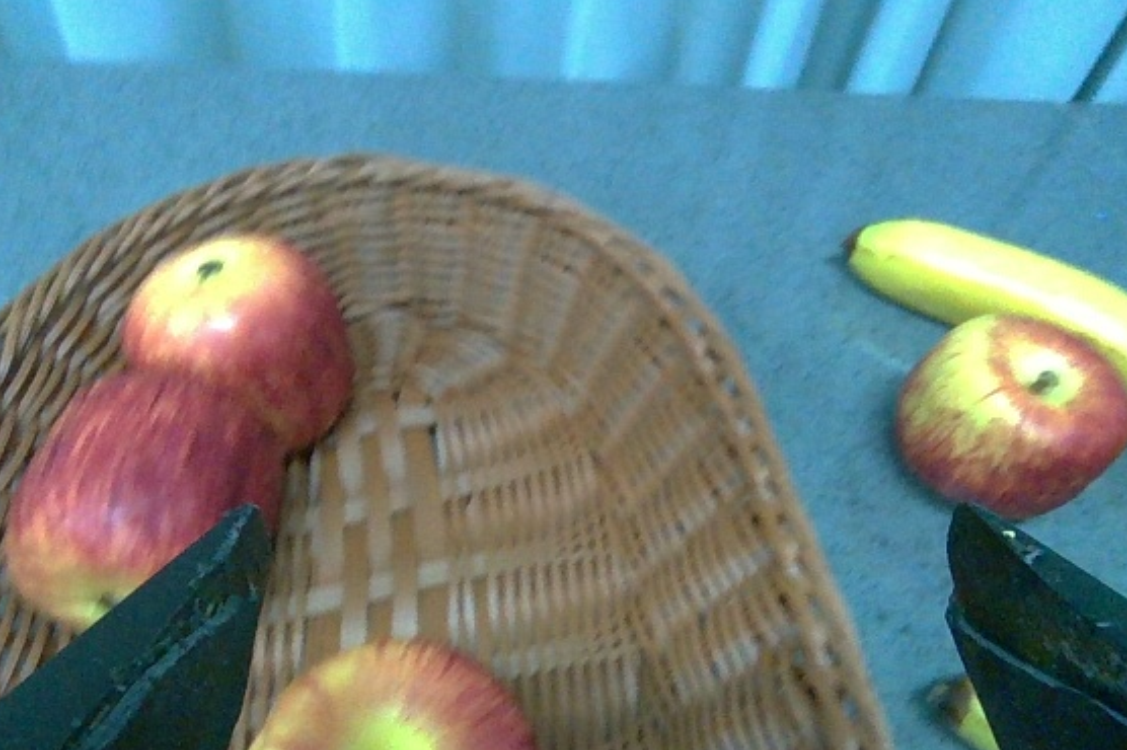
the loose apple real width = 72 millimetres.
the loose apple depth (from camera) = 261 millimetres.
